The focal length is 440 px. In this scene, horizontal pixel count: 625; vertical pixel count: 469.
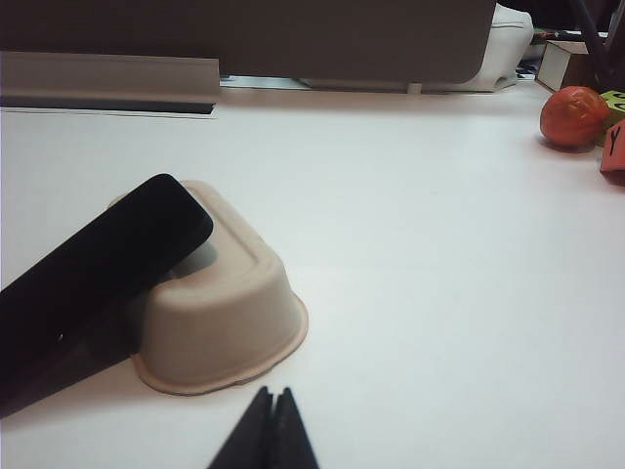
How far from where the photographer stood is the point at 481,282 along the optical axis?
34.5 cm

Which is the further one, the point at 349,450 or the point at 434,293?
the point at 434,293

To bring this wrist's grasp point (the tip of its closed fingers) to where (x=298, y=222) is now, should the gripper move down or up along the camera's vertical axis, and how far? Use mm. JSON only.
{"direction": "up", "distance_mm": 47}

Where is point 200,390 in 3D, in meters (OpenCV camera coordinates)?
(-0.066, 0.089, 0.251)

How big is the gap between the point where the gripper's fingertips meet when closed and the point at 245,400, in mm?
167

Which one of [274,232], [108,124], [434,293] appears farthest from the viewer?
[108,124]

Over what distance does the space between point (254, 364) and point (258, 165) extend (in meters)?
0.288

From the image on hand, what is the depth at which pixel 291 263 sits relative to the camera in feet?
1.168

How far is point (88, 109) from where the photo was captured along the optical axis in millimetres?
635

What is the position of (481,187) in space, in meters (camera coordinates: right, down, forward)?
(0.176, -0.050, 0.480)

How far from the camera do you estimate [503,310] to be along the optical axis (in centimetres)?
32.0

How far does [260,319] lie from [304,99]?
524 millimetres

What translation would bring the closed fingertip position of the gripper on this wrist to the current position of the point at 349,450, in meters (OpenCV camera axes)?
(0.025, 0.074, 0.132)

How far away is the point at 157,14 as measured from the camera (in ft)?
2.195

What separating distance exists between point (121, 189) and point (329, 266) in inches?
9.31

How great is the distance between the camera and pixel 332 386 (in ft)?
0.852

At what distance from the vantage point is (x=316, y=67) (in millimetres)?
722

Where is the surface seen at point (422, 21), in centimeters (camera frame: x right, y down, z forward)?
(15.9, -32.3, 68.2)

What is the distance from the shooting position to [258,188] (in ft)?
1.505

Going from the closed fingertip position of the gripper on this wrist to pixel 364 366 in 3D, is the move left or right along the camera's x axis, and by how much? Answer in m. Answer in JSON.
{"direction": "right", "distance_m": 0.037}

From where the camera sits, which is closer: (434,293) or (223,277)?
(223,277)

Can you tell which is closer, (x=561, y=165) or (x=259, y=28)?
(x=561, y=165)

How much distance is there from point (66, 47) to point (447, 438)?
0.766m

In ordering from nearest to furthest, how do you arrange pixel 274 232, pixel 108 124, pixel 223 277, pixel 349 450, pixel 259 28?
1. pixel 349 450
2. pixel 223 277
3. pixel 274 232
4. pixel 108 124
5. pixel 259 28

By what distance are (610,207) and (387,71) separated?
40.7 cm

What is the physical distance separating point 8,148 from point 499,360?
1.841 feet

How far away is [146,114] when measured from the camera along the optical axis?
0.626 metres
